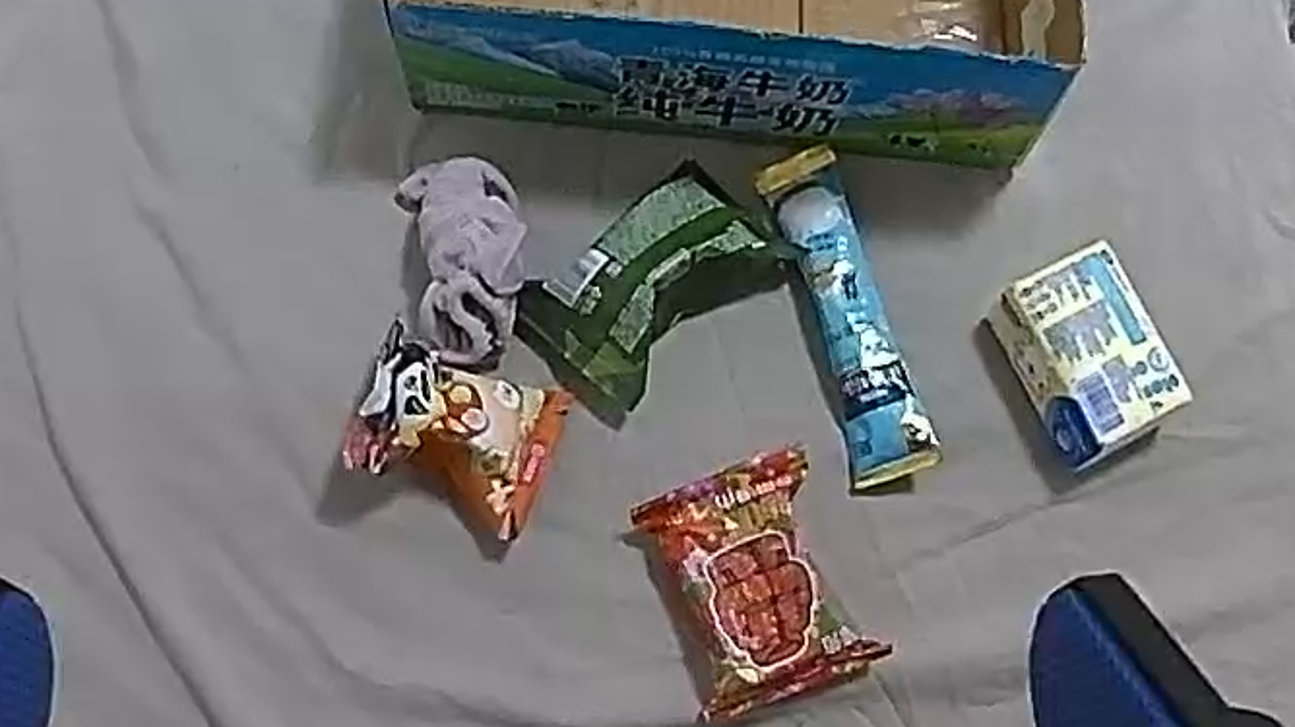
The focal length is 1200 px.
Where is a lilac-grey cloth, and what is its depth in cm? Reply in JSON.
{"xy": [462, 247], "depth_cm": 59.2}
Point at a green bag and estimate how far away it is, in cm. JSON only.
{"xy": [644, 274], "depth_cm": 58.8}
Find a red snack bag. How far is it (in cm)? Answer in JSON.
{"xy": [751, 605], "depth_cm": 52.4}
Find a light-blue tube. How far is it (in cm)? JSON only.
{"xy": [857, 344], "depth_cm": 58.9}
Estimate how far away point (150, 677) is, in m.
0.521
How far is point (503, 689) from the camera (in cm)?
52.2
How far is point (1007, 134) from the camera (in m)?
0.610
